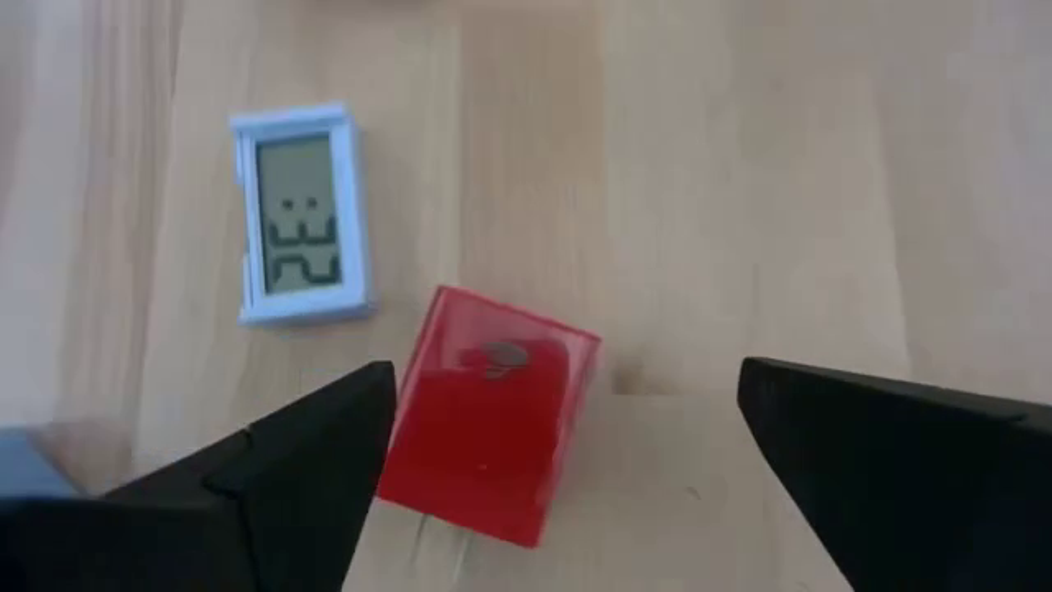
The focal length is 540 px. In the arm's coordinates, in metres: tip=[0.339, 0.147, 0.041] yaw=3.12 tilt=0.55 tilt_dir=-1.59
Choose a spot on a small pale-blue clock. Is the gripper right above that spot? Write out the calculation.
Small pale-blue clock: pixel (299, 214)
Spot straight below the gripper: (565, 388)
Gap right in the image ~ -0.076 m
Gap up in the image ~ 0.050 m
Image right, in the arm's axes = (cos(yaw), sin(yaw)) = (cos(3.12), sin(3.12)) = (-1.000, 0.022)
Image up, in the arm's axes = (-sin(yaw), cos(yaw)) = (-0.022, -1.000)
Move = gap right * image right + gap up * image up = -0.076 * (-1.000, 0.022) + 0.050 * (-0.022, -1.000) = (0.075, -0.052) m
Target = tip + move = (0.339, 0.147) + (0.075, -0.052) = (0.414, 0.095) m
Length of the move = sqrt(0.075**2 + (-0.052)**2) = 0.091 m
Lined up (within 0.02 m)? 0.091 >= 0.02, so no
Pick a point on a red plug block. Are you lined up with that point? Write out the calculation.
Red plug block: pixel (490, 410)
Spot straight below the gripper: (565, 388)
Gap right in the image ~ -0.019 m
Gap up in the image ~ -0.005 m
Image right, in the arm's axes = (cos(yaw), sin(yaw)) = (cos(3.12), sin(3.12)) = (-1.000, 0.022)
Image up, in the arm's axes = (-sin(yaw), cos(yaw)) = (-0.022, -1.000)
Move = gap right * image right + gap up * image up = -0.019 * (-1.000, 0.022) + (-0.005) * (-0.022, -1.000) = (0.019, 0.005) m
Target = tip + move = (0.339, 0.147) + (0.019, 0.005) = (0.358, 0.152) m
Length of the move = sqrt(0.019**2 + 0.005**2) = 0.01965 m
Lined up (within 0.02 m)? 0.01965 < 0.02, so yes
